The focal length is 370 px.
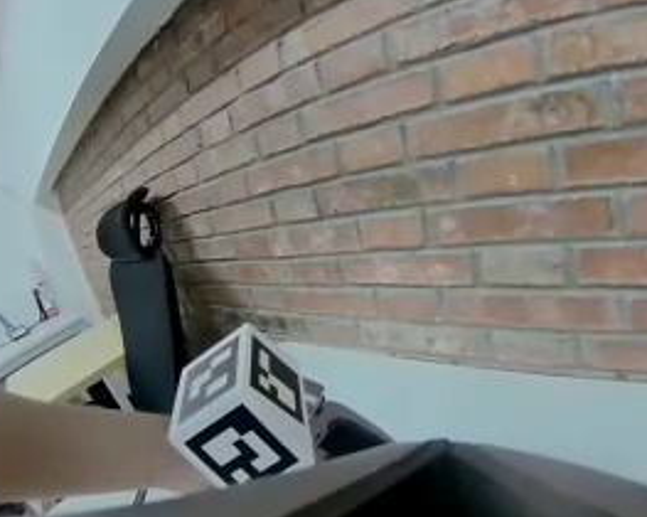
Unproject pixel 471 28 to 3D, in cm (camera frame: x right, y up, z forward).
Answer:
(13.8, 24.7, 33.7)

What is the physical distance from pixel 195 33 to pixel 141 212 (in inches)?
17.42

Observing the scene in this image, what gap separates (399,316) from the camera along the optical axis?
0.56m

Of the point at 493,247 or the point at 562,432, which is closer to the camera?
the point at 562,432

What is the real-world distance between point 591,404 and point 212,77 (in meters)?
0.79

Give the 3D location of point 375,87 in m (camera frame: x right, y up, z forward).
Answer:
(0.054, 0.214, 0.449)

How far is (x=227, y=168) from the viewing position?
2.416 feet

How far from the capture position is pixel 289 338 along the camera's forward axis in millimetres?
807

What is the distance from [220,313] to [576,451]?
871 millimetres

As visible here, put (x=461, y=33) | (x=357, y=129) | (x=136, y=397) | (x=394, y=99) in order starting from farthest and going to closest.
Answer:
(x=136, y=397) → (x=357, y=129) → (x=394, y=99) → (x=461, y=33)

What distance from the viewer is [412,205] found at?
0.47m

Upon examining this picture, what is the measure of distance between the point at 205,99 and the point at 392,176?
441mm

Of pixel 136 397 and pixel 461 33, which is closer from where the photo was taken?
pixel 461 33

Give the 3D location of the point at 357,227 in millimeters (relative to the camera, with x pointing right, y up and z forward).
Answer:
(49, 45, 553)

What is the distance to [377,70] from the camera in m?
0.44

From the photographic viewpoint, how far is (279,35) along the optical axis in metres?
0.53

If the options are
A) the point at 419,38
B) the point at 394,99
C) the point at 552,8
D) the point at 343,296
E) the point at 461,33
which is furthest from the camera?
the point at 343,296

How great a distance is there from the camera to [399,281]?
531mm

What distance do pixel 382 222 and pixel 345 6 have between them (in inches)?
11.41

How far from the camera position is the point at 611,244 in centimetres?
30.1

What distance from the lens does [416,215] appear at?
47.1 centimetres

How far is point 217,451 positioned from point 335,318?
18.05 inches

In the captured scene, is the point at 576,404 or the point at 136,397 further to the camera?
the point at 136,397
